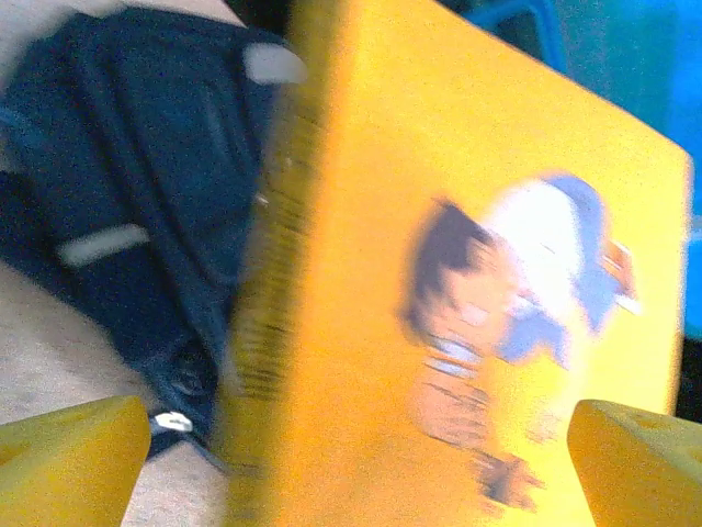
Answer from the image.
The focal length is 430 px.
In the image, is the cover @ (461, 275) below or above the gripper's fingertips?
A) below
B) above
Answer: B) above
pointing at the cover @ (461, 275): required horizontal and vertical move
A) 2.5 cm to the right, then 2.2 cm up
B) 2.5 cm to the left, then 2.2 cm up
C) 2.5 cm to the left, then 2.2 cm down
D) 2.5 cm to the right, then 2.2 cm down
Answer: A) 2.5 cm to the right, then 2.2 cm up
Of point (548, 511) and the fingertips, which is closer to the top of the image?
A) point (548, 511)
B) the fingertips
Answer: B) the fingertips
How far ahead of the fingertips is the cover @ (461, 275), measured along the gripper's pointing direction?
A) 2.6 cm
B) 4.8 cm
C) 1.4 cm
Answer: A) 2.6 cm
